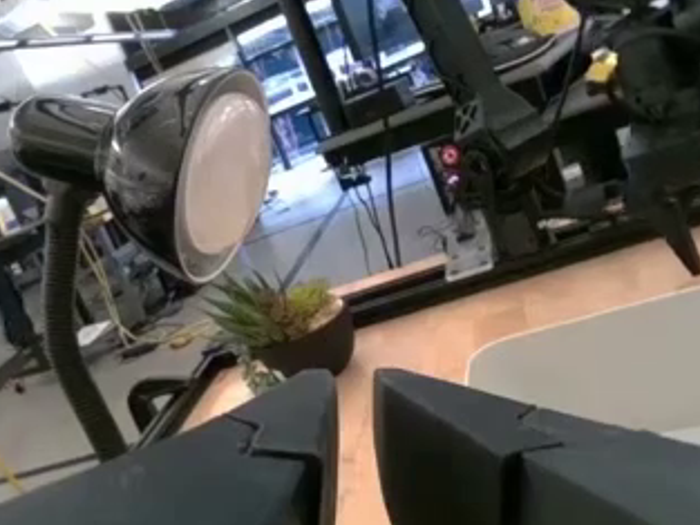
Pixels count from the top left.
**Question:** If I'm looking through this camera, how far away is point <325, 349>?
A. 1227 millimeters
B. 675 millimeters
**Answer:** B. 675 millimeters

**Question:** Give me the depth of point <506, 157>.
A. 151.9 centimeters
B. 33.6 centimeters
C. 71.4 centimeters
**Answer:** C. 71.4 centimeters

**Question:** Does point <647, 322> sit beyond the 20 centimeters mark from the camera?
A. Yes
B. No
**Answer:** A. Yes

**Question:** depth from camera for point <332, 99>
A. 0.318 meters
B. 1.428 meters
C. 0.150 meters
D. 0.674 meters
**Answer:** B. 1.428 meters

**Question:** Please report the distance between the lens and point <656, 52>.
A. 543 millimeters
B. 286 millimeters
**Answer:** A. 543 millimeters

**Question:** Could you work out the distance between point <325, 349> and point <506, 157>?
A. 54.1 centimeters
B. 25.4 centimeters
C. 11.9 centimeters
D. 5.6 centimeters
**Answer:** B. 25.4 centimeters

